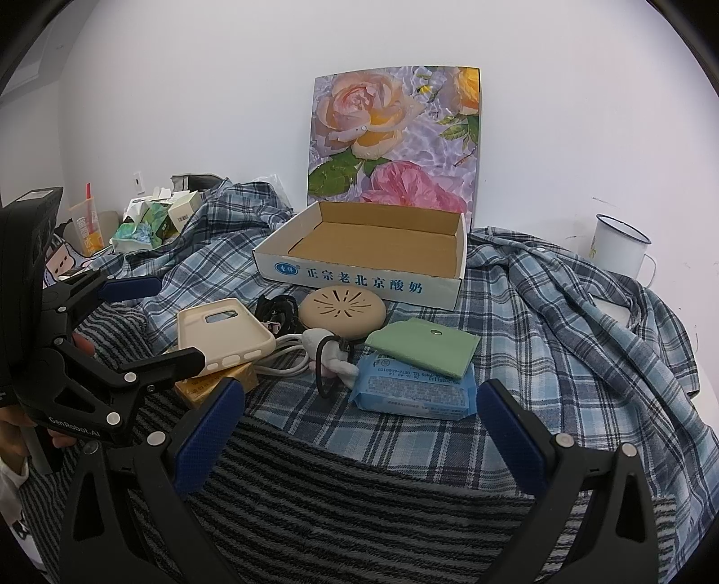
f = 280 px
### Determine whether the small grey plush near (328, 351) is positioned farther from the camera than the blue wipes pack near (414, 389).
yes

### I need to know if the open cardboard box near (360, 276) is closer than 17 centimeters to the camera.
no

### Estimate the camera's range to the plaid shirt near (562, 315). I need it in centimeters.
22.8

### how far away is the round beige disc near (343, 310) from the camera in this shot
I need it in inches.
9.8

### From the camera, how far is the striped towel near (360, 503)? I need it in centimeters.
11.7

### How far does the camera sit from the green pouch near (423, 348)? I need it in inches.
7.1

